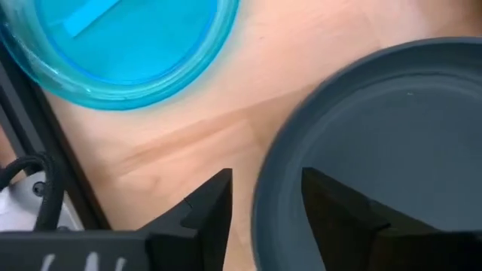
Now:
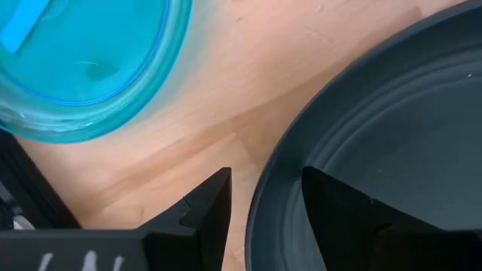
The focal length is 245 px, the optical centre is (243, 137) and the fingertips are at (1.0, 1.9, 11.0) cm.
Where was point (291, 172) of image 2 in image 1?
[286, 155]
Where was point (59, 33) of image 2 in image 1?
[117, 26]
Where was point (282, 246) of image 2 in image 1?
[276, 221]
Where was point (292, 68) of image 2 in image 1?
[294, 76]
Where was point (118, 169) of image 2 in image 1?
[142, 141]
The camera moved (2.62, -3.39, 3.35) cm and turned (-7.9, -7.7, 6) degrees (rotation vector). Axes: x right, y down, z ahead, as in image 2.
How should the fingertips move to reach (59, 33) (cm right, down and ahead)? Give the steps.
Match in image 1: (117, 26)
Lens distortion: small
Corrected for the turn = (117, 26) rotated by (7.9, 7.7, -6) degrees = (137, 4)
Parallax in x = 137 − 59 = 78 px
Pixels from centre = 137 − 243 = -106 px
Depth = (focal length × move right − pixels from centre × move ahead) / parallax = (245 × 2.62 − (-106) × 3.35) / 78 = (641.9 − (-355.1)) / 78 = 997 / 78 = 12.8 cm
Right of the camera ≈ -9.8 cm
Down from the camera ≈ -5.5 cm
From the fingertips = (right, down, depth) − fingertips = (-9.8, -5.5, 12.8) − (1.0, 1.9, 11.0) = (-10.8, -7.4, 1.8) cm
Would the fingertips close on that exact spot? no
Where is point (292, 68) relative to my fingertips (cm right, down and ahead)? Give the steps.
Match in image 1: (294, 76)
Lens distortion: small
Corrected for the turn = (294, 76) rotated by (7.9, 7.7, -6) degrees = (324, 28)
Parallax in y = 28 − 68 = -40 px
Pixels from centre = 28 − 137 = -109 px
Depth = (focal length × move down − pixels from centre × move ahead) / parallax = (245 × (-3.39) − (-109) × 3.35) / (-40) = (-830.55 − (-365.15)) / (-40) = -465.4 / (-40) = 11.6 cm
Right of the camera = (x − centre x) × depth / focal length = (292 − 243) × 11.6 / 245 = 2.3 cm
Down from the camera = (y − centre y) × depth / focal length = (68 − 137) × 11.6 / 245 = -3.3 cm
From the fingertips = (right, down, depth) − fingertips = (2.3, -3.3, 11.6) − (1.0, 1.9, 11.0) = (1.3, -5.2, 0.6) cm
Would the fingertips close on that exact spot? no
